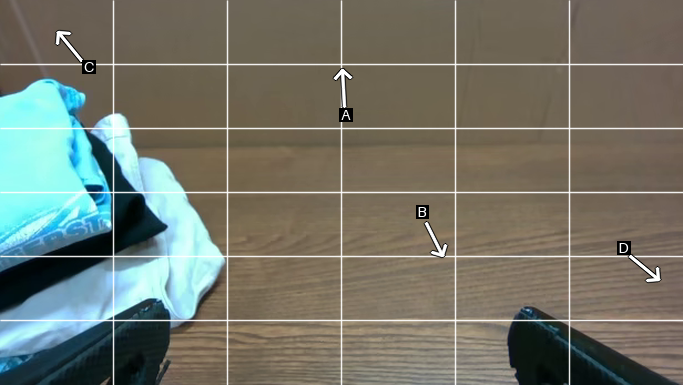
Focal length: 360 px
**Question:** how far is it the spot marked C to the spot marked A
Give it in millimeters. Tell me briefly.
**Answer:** About 427 millimeters apart.

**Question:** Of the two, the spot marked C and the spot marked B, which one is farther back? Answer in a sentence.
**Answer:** The spot marked C is the farther one.

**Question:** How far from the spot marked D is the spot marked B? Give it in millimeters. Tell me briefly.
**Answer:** roughly 200 millimeters

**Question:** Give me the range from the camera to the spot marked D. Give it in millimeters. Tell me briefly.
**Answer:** Roughly 337 millimeters from the viewpoint.

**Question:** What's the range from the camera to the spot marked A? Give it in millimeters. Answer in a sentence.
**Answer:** The camera is 562 millimeters from the spot marked A.

